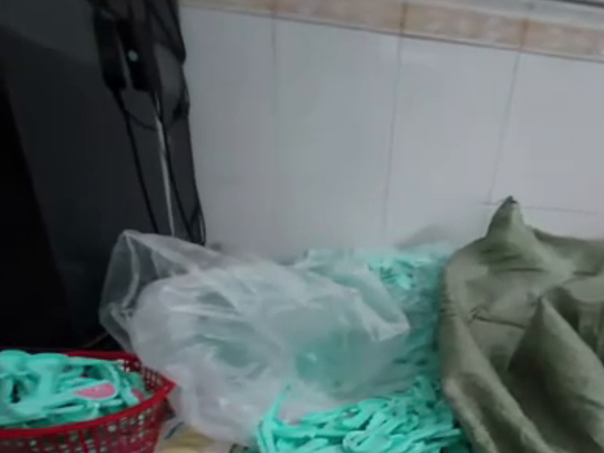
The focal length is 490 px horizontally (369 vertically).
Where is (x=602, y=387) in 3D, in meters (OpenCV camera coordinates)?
(0.297, 0.203, 0.408)

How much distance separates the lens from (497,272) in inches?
34.20

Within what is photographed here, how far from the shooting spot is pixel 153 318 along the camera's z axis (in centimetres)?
52.3

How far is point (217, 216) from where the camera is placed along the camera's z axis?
1.30 meters

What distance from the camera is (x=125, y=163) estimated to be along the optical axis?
100.7cm

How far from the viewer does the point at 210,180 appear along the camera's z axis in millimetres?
1302

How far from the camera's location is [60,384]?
48.6cm

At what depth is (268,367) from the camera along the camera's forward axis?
1.791 ft

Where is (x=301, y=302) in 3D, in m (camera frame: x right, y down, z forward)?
(-0.005, 0.116, 0.594)

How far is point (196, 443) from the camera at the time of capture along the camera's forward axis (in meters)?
0.53

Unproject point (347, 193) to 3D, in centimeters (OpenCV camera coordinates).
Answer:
(11.0, -9.8, 126.6)

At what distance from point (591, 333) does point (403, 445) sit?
0.30 meters

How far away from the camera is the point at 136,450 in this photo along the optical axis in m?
0.49
